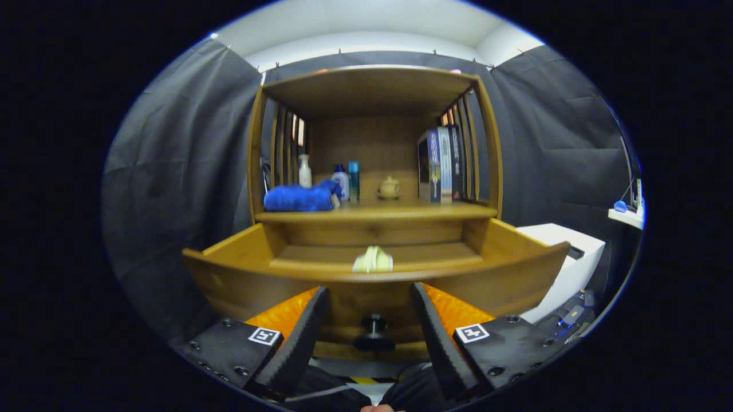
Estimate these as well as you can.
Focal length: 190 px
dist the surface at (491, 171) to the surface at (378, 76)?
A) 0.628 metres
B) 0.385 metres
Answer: B
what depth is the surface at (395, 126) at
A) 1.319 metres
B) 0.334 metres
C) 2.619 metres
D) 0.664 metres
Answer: D
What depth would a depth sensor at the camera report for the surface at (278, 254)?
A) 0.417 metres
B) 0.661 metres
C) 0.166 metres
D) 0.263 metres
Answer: A
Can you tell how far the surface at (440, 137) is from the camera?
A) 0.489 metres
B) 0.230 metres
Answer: A
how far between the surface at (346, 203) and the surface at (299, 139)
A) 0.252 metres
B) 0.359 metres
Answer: B
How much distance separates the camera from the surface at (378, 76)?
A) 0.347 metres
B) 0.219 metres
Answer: A
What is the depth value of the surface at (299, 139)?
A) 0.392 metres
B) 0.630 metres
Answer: B
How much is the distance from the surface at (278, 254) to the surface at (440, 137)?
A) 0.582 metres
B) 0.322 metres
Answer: A
